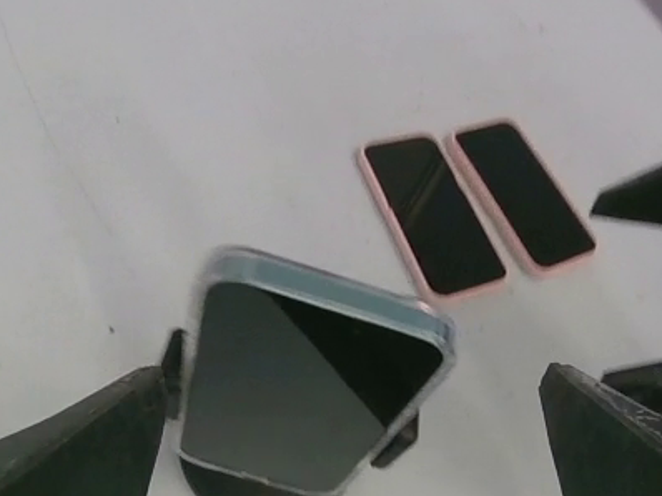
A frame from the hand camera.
Horizontally in the frame, is the pink case @ (405, 248) to the right or left of the hand?
Options: right | left
=> right
Keeping the gripper fixed, which way in the image must the phone @ (444, 245) be moved to line up with it: left or right?
Options: left | right
=> left
